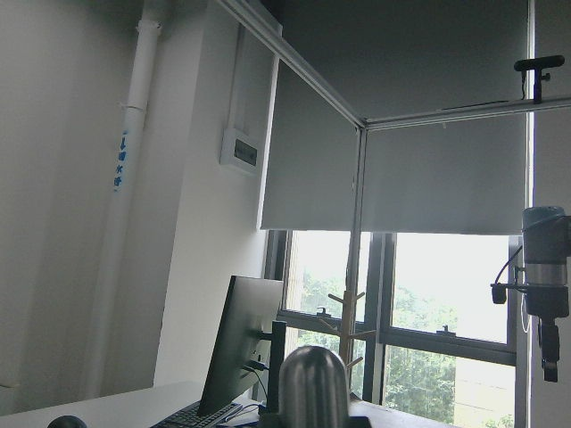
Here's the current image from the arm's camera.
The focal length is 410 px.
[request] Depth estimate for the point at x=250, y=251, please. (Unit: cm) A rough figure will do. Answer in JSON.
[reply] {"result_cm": 301}
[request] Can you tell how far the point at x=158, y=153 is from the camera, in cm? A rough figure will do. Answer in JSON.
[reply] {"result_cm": 249}
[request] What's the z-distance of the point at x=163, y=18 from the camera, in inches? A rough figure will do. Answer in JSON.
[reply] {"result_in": 103}
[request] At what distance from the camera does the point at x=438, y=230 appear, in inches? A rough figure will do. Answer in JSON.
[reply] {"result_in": 97}
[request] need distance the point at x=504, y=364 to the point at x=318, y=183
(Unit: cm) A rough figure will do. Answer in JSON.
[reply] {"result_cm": 157}
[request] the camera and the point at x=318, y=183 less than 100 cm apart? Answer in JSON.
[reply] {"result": false}
